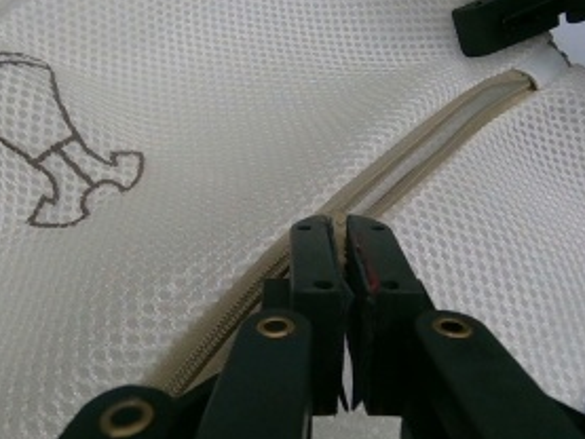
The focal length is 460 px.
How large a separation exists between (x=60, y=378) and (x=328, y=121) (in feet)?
0.432

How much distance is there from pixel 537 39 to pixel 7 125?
242 millimetres

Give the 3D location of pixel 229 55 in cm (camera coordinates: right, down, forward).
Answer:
(-3.1, -7.9, 22.2)

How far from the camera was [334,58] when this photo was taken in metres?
0.227

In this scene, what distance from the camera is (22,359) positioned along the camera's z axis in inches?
4.46

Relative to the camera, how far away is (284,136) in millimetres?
187

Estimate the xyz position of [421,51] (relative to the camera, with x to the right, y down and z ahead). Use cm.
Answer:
(6.4, -8.4, 23.1)

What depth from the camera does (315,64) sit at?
22.5 centimetres

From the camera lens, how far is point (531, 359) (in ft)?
0.457

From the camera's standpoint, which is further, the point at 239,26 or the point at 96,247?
the point at 239,26

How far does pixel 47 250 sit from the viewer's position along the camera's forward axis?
0.154 m

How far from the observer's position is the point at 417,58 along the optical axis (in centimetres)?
23.0

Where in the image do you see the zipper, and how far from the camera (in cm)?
(433,136), 17.5 cm

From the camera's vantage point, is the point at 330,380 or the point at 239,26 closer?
the point at 330,380

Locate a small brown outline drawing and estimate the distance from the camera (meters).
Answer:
(34, 144), 0.178 meters

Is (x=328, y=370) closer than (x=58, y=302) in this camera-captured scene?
Yes

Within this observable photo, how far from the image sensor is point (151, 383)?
0.331ft

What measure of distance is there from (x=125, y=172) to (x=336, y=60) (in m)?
0.116

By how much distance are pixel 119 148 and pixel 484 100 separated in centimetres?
15.2
